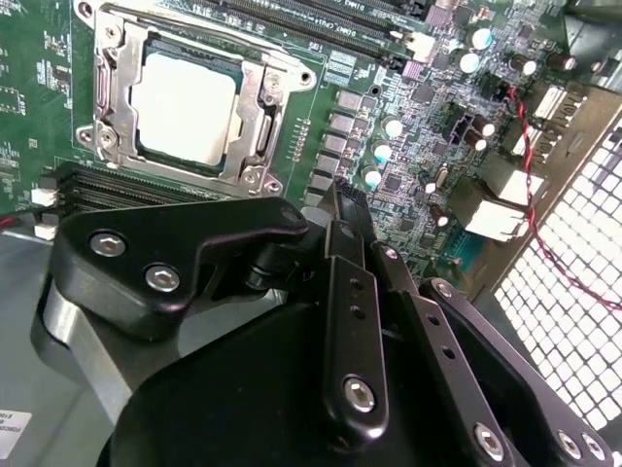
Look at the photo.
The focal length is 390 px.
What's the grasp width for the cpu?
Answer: 4.4 cm
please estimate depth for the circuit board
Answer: 16.9 cm
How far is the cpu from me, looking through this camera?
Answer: 16.9 cm
